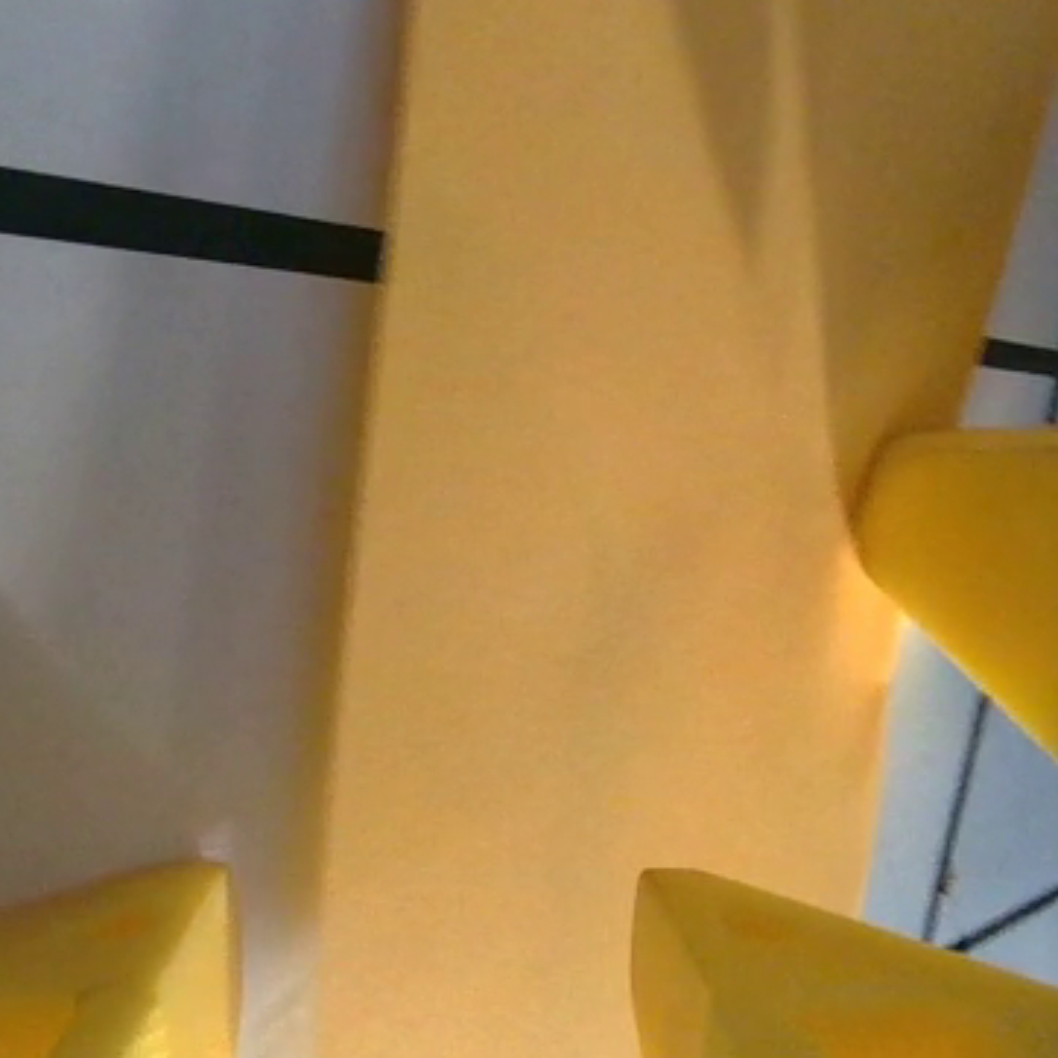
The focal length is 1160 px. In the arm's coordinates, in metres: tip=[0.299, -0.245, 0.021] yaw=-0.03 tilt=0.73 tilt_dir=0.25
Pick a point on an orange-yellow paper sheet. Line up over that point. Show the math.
Orange-yellow paper sheet: at (729, 56)
Spot straight below the gripper: (348, 861)
Error right in the image ~ 0.044 m
Error up in the image ~ 0.068 m
Image right, in the arm's axes = (cos(yaw), sin(yaw)) = (cos(-0.03), sin(-0.03)) = (1.000, -0.030)
Image up, in the arm's axes = (-sin(yaw), cos(yaw)) = (0.030, 1.000)
Move = error right * image right + error up * image up = 0.044 * (1.000, -0.030) + 0.068 * (0.030, 1.000) = (0.046, 0.067) m
Goal = tip + move = (0.299, -0.245) + (0.046, 0.067) = (0.345, -0.178) m
Distance to move = sqrt(0.046**2 + 0.067**2) = 0.081 m
Already lined up (within 0.02 m)? 0.081 >= 0.02, so no
